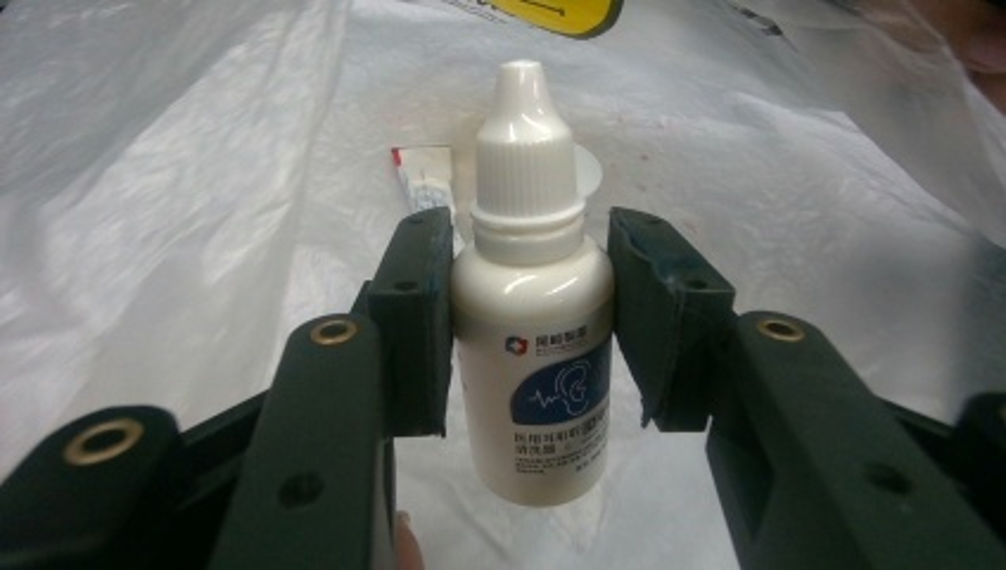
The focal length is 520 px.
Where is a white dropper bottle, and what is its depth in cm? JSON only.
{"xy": [535, 331], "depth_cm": 9.5}
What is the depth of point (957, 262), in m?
0.273
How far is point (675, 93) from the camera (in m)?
0.349
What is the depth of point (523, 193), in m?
0.087
